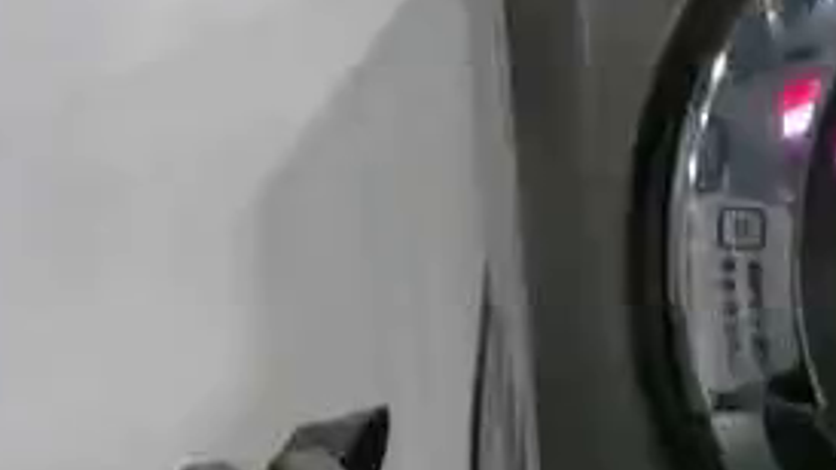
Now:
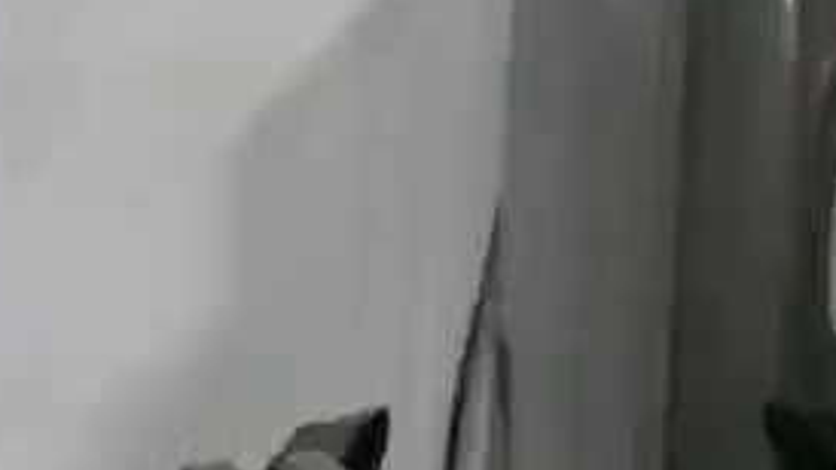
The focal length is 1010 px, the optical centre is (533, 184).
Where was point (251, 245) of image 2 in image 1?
[273, 305]
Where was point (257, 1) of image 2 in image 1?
[249, 86]
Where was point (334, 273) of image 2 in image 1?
[350, 320]
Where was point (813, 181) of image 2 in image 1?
[631, 233]
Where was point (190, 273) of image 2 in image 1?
[223, 337]
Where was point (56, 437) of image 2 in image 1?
out of view
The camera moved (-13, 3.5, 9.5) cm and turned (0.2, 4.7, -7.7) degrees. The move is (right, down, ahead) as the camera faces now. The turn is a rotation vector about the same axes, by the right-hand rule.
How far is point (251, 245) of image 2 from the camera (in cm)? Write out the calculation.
Match in image 1: (273, 305)
Lens distortion: small
Without the rotation = (273, 305) rotated by (-0.2, -4.7, 7.7) degrees = (168, 269)
Parallax in x = 168 - 251 = -83 px
Pixels from centre = 168 - 533 = -365 px
Depth = (focal length * move right - pixels from centre * move ahead) / parallax = (1010 * (-13) - (-365) * 9.5) / (-83) = (-13130 - (-3467.5)) / (-83) = -9662.5 / (-83) = 116.4 cm
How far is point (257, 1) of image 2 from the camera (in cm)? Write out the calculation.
Match in image 1: (249, 86)
Lens distortion: small
Without the rotation = (249, 86) rotated by (-0.2, -4.7, 7.7) degrees = (174, 43)
Parallax in x = 174 - 257 = -83 px
Pixels from centre = 174 - 533 = -359 px
Depth = (focal length * move right - pixels from centre * move ahead) / parallax = (1010 * (-13) - (-359) * 9.5) / (-83) = (-13130 - (-3410.5)) / (-83) = -9719.5 / (-83) = 117.1 cm
